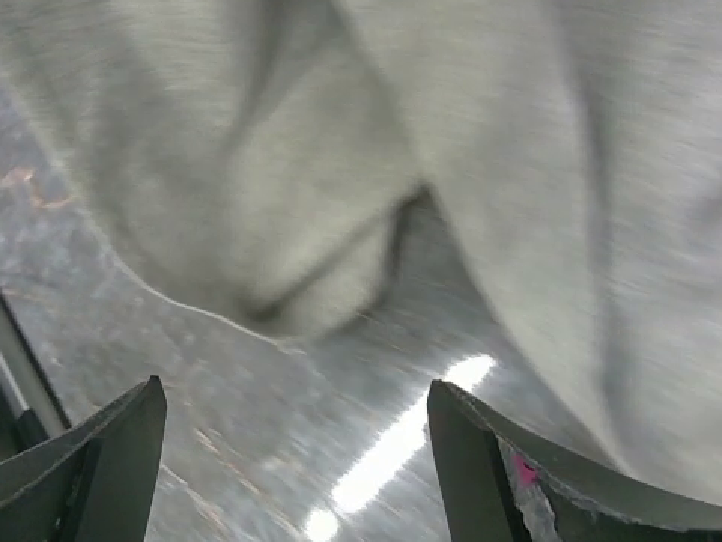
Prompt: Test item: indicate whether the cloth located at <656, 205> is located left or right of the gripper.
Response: right

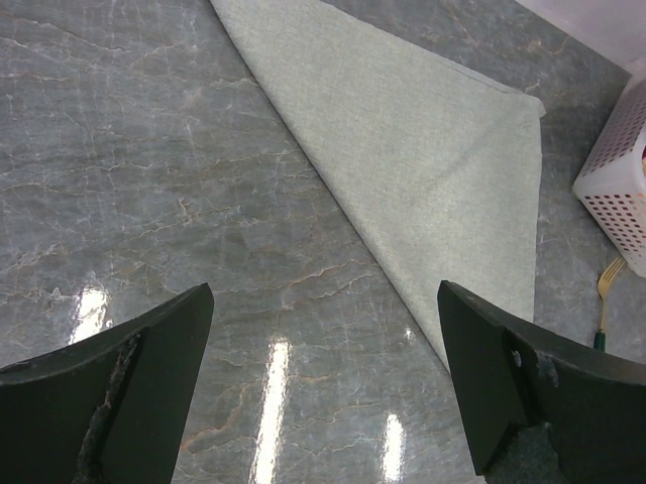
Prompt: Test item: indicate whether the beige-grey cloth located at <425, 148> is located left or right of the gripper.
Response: right

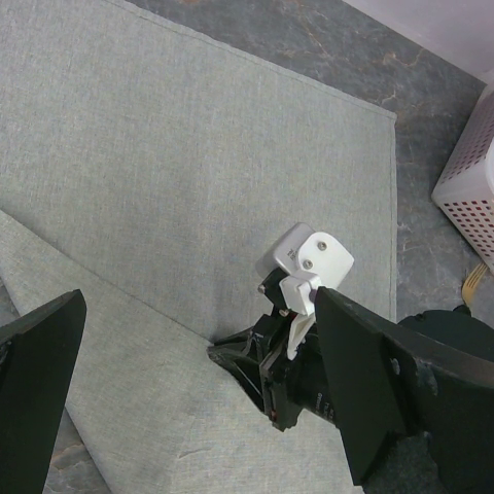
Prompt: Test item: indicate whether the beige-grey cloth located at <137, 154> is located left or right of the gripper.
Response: left

